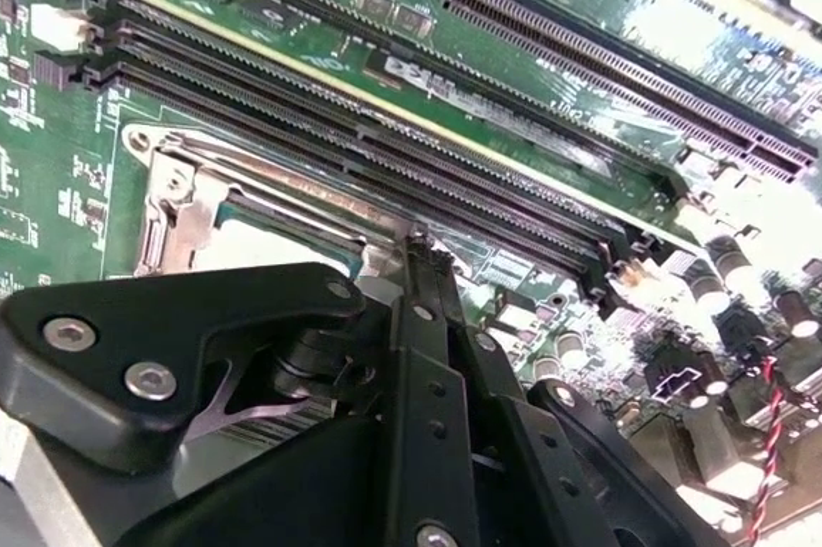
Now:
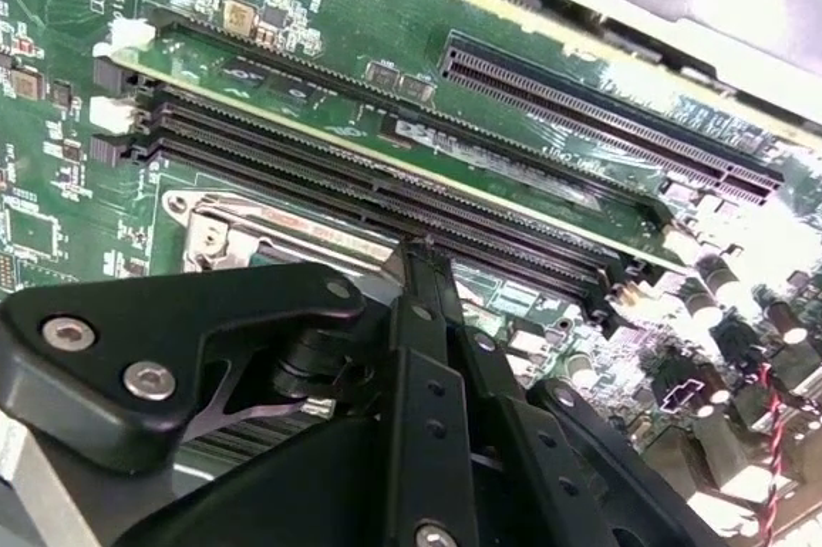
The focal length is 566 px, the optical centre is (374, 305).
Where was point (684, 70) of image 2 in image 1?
out of view
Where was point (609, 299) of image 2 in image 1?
[609, 276]
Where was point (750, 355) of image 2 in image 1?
[754, 347]
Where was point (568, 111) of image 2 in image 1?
[584, 59]
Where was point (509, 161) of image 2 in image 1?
[512, 113]
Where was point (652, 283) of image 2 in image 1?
[658, 262]
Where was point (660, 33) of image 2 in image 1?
out of view
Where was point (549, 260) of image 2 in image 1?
[548, 230]
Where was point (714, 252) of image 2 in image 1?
[728, 232]
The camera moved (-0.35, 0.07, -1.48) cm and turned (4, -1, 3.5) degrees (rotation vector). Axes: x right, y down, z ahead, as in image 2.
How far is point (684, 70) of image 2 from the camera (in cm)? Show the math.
Same point in image 1: out of view, so can't triangulate
Depth ~ 7.2 cm
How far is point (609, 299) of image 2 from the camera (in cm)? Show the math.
Same point in image 1: (609, 276)
Lens distortion: small
With the camera's turn undone = (609, 276) rotated by (-4, 1, -3.5) degrees = (619, 301)
Parallax in x = 619 - 609 = 10 px
Pixels from centre = 619 - 374 = 245 px
Depth = (focal length * move right - pixels from centre * move ahead) / parallax = (566 * (-0.35) - 245 * (-1.48)) / 10 = (-198.1 - (-362.6)) / 10 = 164.5 / 10 = 16.4 cm
